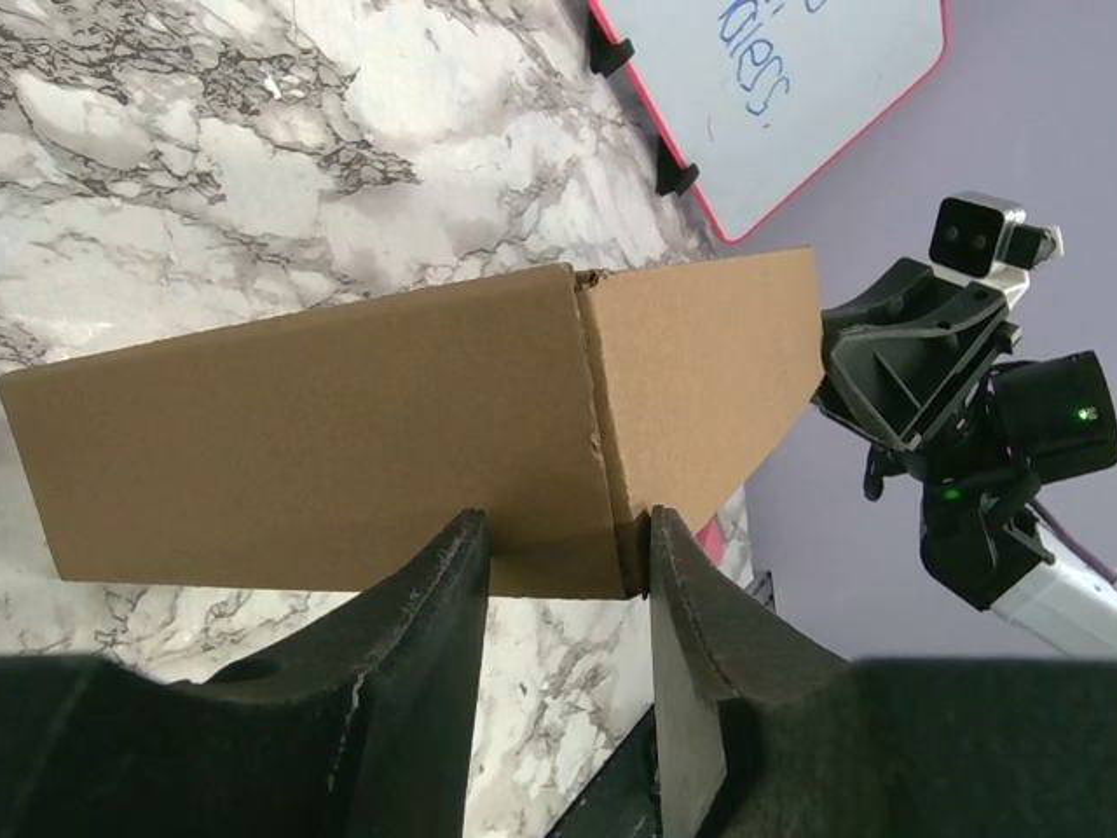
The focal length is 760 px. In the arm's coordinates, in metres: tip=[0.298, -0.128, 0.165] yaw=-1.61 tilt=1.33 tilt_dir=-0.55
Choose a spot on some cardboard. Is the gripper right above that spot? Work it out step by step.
Cardboard: pixel (255, 454)
Going straight down, the gripper lands at: (557, 523)
Gap right in the image ≈ -0.012 m
Gap up in the image ≈ 0.016 m
Image right, in the arm's axes = (cos(yaw), sin(yaw)) = (cos(-1.61), sin(-1.61)) = (-0.039, -0.999)
Image up, in the arm's axes = (-sin(yaw), cos(yaw)) = (0.999, -0.039)
Move = gap right × image right + gap up × image up = -0.012 × (-0.039, -0.999) + 0.016 × (0.999, -0.039) = (0.016, 0.011) m
Goal = tip + move = (0.298, -0.128) + (0.016, 0.011) = (0.314, -0.117) m
Distance to move = √(0.016² + 0.011²) = 0.019 m
Lined up (within 0.02 m)? 0.019 < 0.02, so yes
